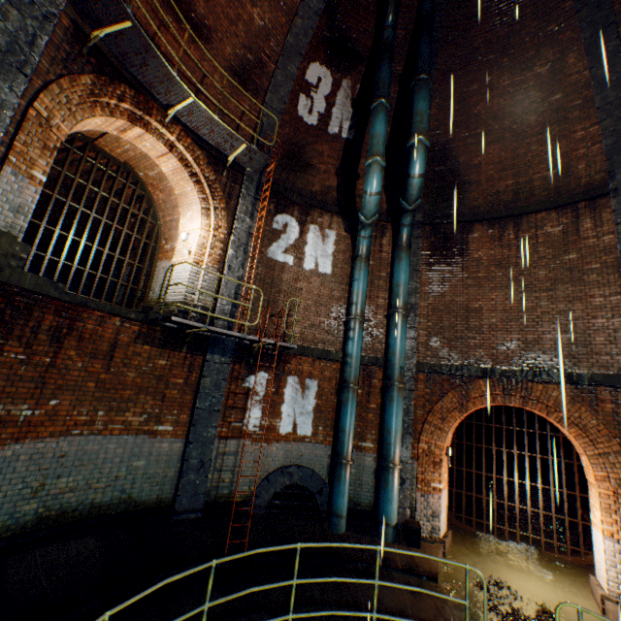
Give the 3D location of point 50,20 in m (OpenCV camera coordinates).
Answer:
(-4.40, -4.91, 5.26)

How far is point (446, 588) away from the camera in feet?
21.8

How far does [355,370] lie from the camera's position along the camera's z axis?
29.5 feet

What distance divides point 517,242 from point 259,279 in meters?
7.86

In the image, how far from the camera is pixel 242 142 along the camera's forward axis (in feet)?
27.5

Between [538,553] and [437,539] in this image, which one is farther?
[538,553]

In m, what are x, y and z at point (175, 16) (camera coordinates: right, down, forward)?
(-3.33, -7.21, 7.63)

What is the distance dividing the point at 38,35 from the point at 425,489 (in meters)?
12.5

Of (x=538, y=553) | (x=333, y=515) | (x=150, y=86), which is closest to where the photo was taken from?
(x=150, y=86)

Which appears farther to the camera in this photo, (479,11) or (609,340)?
(479,11)

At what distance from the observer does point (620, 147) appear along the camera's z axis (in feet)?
26.5

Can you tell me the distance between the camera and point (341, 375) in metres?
9.48

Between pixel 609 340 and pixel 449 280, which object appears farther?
pixel 449 280

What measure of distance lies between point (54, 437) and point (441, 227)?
11.5m

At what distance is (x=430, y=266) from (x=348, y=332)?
3.60 m

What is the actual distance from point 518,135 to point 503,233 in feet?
10.6

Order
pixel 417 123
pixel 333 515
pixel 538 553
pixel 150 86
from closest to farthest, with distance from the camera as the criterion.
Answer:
pixel 150 86
pixel 333 515
pixel 417 123
pixel 538 553

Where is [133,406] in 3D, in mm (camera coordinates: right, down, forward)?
(-3885, 2097, 6812)

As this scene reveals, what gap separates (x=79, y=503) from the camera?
19.6 ft

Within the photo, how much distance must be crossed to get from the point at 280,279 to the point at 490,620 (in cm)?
901

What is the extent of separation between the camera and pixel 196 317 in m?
7.80

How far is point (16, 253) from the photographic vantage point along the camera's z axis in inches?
201

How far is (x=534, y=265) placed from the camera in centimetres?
896
